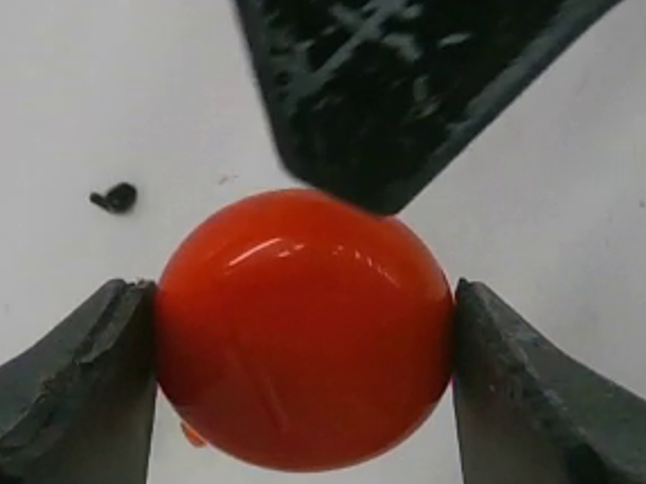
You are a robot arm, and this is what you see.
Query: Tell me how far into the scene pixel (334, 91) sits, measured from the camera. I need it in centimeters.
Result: 7.2 cm.
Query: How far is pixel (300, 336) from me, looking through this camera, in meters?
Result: 0.133 m.
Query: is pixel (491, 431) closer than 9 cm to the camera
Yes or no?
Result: No.
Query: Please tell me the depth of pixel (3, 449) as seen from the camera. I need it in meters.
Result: 0.080 m.
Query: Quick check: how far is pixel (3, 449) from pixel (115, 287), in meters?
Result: 0.061 m.
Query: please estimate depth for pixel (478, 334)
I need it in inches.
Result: 5.0 in.
